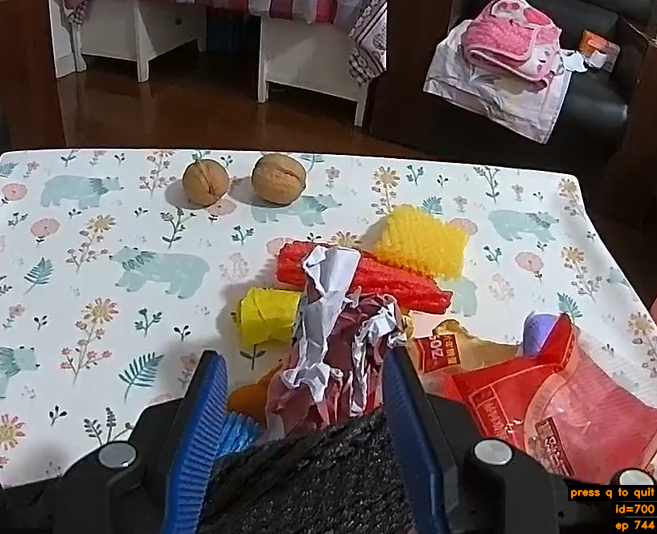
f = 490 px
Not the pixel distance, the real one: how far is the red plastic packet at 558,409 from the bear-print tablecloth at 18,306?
298 millimetres
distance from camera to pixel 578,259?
353 millimetres
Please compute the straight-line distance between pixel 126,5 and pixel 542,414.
1880 millimetres
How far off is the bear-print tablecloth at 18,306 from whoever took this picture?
255 millimetres
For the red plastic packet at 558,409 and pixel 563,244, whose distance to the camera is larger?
pixel 563,244
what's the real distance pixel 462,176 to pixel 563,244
104 millimetres
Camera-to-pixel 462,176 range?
403 millimetres
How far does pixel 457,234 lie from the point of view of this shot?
335 millimetres
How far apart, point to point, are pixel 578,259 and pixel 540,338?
163 millimetres
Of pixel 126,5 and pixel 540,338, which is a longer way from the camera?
pixel 126,5
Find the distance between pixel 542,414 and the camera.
190 millimetres
